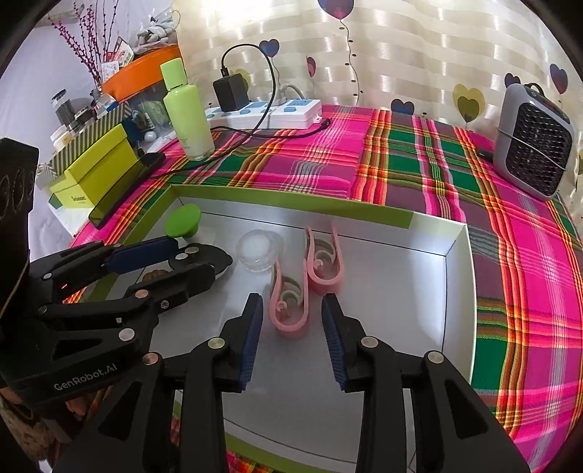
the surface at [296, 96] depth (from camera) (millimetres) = 367
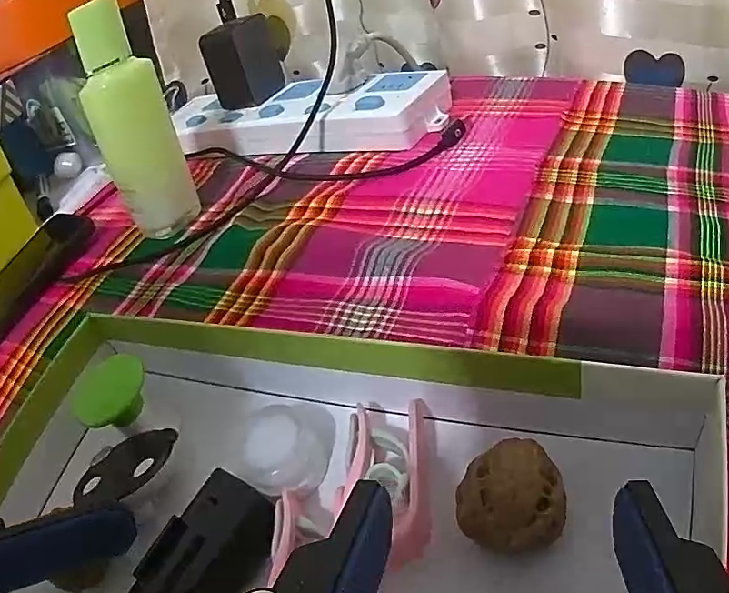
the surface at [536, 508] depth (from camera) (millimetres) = 121
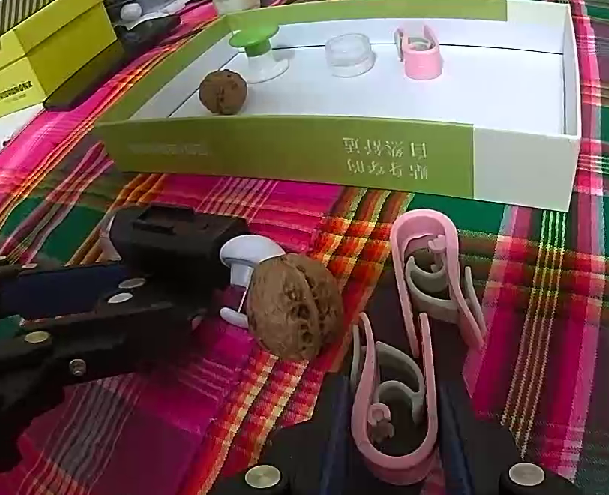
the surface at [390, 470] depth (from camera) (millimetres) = 97
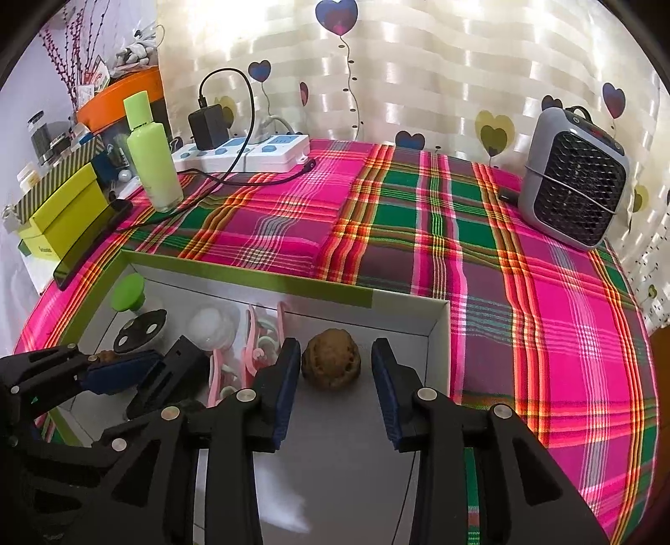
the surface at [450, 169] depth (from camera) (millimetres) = 282
